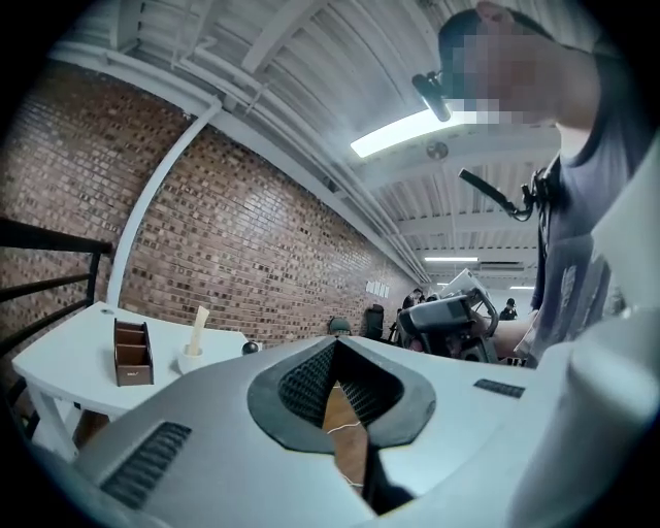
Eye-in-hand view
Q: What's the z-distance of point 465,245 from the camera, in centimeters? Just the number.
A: 359.8
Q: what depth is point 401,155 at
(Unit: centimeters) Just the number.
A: 159.2
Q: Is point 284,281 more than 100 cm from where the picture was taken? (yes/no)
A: Yes
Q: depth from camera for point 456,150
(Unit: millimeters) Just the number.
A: 1114
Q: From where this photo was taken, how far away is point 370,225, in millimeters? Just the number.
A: 3150
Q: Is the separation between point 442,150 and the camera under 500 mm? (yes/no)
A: No
